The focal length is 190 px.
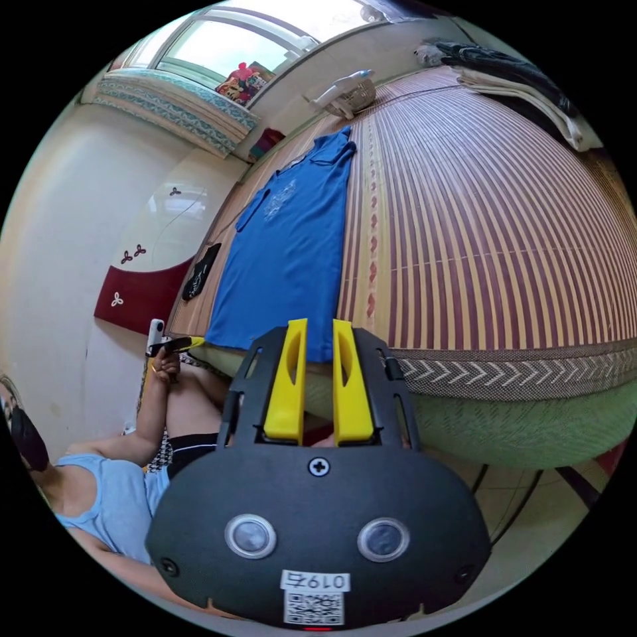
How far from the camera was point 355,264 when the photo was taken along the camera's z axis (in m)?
0.268

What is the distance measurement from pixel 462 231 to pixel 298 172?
67.7cm

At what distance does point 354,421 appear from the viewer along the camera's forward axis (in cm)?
6.3

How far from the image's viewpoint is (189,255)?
1.354m

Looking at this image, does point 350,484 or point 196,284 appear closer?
point 350,484

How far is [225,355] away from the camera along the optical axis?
57.1 centimetres

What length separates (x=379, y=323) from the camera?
0.214 metres

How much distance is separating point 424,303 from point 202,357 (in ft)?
3.084

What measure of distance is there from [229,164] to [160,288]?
1.683m

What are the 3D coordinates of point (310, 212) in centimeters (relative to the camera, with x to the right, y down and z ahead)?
(-1.6, -26.3, 40.4)

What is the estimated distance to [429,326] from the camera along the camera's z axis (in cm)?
17.0

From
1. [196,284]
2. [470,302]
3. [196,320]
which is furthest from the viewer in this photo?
[196,284]

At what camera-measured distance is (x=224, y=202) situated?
1.567 metres

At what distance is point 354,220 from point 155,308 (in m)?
1.633

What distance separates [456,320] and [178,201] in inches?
86.07

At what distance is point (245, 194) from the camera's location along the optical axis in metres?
1.228

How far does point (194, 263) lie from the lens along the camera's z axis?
137.2cm

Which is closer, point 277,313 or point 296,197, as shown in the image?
point 277,313

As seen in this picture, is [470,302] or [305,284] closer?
[470,302]

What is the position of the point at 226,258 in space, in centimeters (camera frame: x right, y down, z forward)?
(-44.5, -31.5, 82.5)

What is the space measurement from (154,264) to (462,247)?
1851mm

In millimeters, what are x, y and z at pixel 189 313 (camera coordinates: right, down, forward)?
(-854, -60, 1077)

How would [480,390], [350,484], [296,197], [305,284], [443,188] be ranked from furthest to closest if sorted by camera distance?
[296,197] > [305,284] > [443,188] > [480,390] > [350,484]
